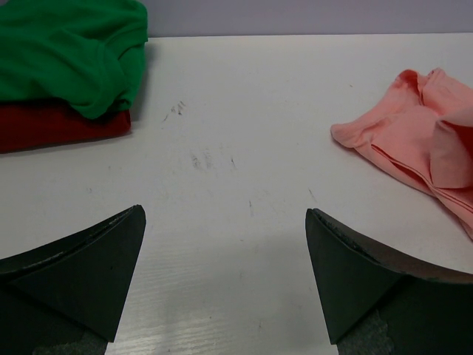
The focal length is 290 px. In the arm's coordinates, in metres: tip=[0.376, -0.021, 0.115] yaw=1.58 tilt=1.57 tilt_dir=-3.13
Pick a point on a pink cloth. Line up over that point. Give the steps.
Pink cloth: at (416, 134)
Spot straight below the gripper: (219, 283)
Gap right in the image ≈ 0.218 m
Gap up in the image ≈ 0.171 m
Image right, in the arm's axes = (cos(yaw), sin(yaw)) = (cos(1.58), sin(1.58)) = (-0.009, 1.000)
Image up, in the arm's axes = (-sin(yaw), cos(yaw)) = (-1.000, -0.009)
Move = gap right × image right + gap up × image up = 0.218 × (-0.009, 1.000) + 0.171 × (-1.000, -0.009) = (-0.173, 0.216) m
New position = tip + move = (0.376, -0.021) + (-0.173, 0.216) = (0.203, 0.195) m
Distance to move = √((-0.173)² + 0.216²) = 0.277 m
Lined up before moving (within 0.02 m)? 0.277 ≥ 0.02, so no
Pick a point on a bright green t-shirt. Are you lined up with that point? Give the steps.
Bright green t-shirt: at (75, 51)
Spot straight below the gripper: (219, 283)
Gap right in the image ≈ -0.158 m
Gap up in the image ≈ 0.201 m
Image right, in the arm's axes = (cos(yaw), sin(yaw)) = (cos(1.58), sin(1.58)) = (-0.009, 1.000)
Image up, in the arm's axes = (-sin(yaw), cos(yaw)) = (-1.000, -0.009)
Move = gap right × image right + gap up × image up = -0.158 × (-0.009, 1.000) + 0.201 × (-1.000, -0.009) = (-0.200, -0.160) m
New position = tip + move = (0.376, -0.021) + (-0.200, -0.160) = (0.176, -0.181) m
Distance to move = √((-0.200)² + (-0.160)²) = 0.256 m
Lined up (within 0.02 m)? 0.256 ≥ 0.02, so no
